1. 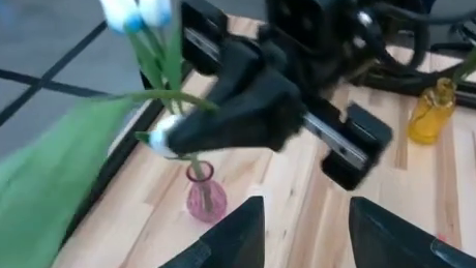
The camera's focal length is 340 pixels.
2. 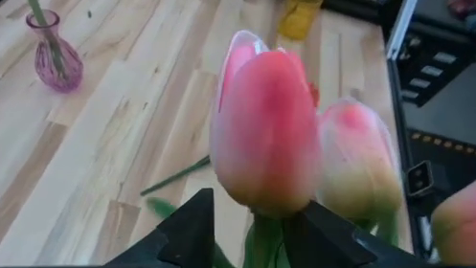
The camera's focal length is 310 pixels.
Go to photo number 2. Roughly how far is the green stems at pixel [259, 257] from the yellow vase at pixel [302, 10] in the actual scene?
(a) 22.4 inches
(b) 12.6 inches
a
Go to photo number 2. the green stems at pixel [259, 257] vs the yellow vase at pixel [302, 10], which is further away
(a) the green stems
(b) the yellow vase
b
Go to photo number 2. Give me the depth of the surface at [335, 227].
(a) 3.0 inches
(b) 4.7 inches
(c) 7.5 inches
a
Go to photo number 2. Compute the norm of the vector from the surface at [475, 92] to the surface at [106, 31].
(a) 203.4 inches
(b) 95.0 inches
b
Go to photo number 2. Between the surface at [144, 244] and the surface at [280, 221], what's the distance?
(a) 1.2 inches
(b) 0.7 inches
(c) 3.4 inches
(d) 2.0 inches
d
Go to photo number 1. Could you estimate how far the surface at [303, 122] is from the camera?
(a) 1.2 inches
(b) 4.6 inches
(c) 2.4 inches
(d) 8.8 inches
d
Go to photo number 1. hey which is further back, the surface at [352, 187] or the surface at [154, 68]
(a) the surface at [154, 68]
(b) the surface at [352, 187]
a
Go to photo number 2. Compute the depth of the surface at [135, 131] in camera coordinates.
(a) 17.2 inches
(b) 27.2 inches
a
